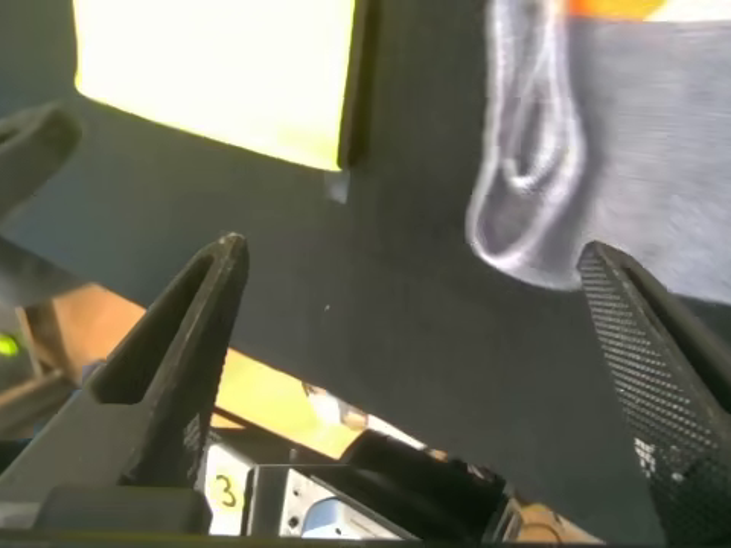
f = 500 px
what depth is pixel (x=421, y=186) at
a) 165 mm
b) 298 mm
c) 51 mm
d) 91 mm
b
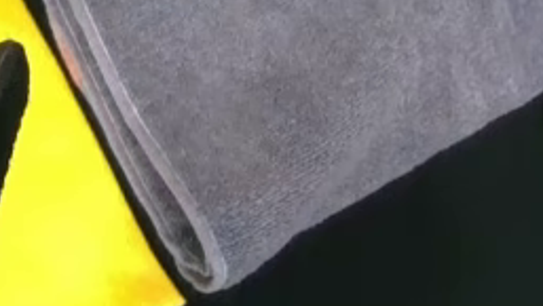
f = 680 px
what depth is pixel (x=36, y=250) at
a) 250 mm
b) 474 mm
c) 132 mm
a
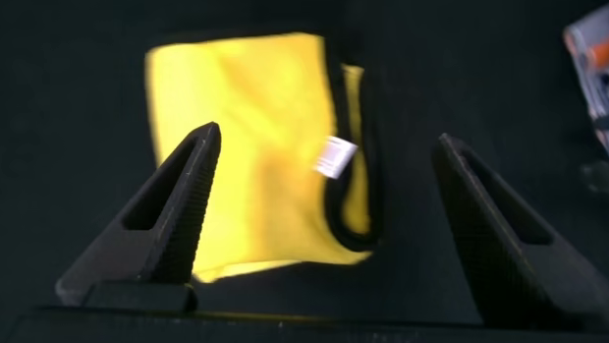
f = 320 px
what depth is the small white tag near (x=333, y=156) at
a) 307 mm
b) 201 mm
b
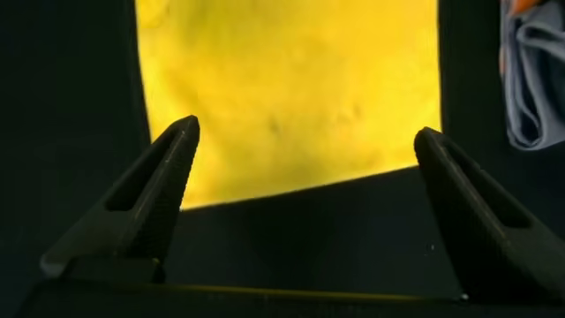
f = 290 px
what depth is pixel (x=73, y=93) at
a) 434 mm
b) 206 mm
b
